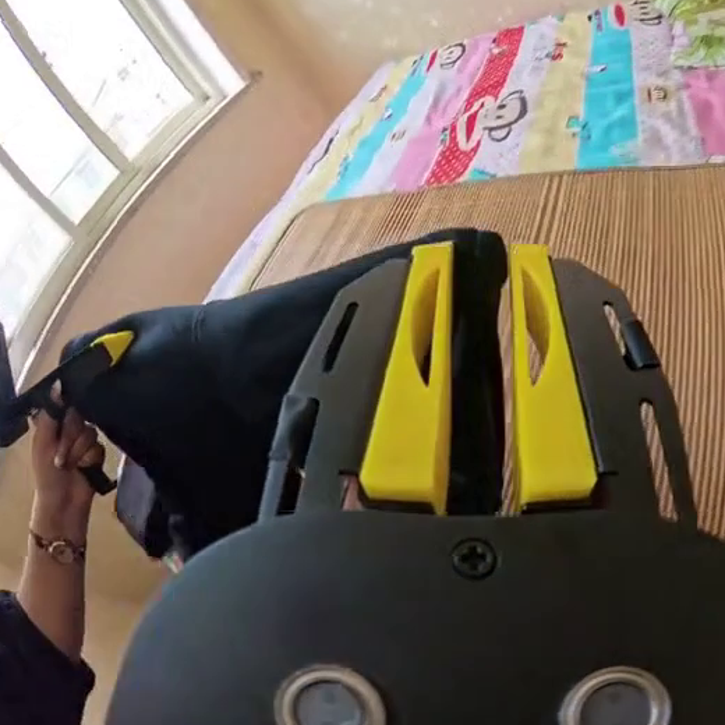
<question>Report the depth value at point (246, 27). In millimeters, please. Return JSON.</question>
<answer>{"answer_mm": 1275}</answer>
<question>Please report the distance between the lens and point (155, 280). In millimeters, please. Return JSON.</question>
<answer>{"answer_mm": 1447}</answer>
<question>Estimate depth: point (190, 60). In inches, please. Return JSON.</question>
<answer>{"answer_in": 52.4}</answer>
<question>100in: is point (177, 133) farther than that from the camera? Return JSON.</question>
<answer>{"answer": false}</answer>
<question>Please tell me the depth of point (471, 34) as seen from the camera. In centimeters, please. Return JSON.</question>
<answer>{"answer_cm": 93.6}</answer>
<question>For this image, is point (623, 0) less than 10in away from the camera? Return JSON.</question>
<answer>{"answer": false}</answer>
